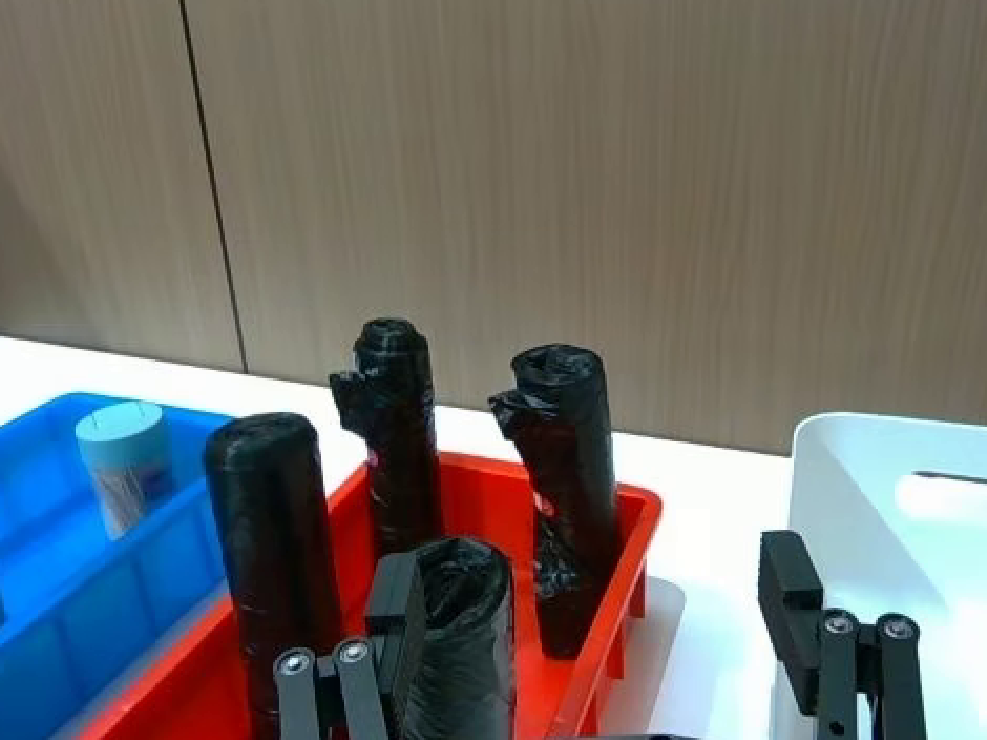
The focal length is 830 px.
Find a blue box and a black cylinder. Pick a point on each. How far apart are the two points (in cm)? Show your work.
Blue box: at (87, 600), depth ≈ 39.2 cm
Black cylinder: at (265, 474), depth ≈ 32.6 cm
Difference in the image plane ≈ 13.4 cm
Depth difference = 39.2 − 32.6 = 6.6 cm
Distance = √(difference in the image plane² + depth difference²) = √(13.4² + 6.6²) = 14.9 cm
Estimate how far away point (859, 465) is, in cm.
44.7
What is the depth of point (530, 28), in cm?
56.8
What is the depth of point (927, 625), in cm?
45.3
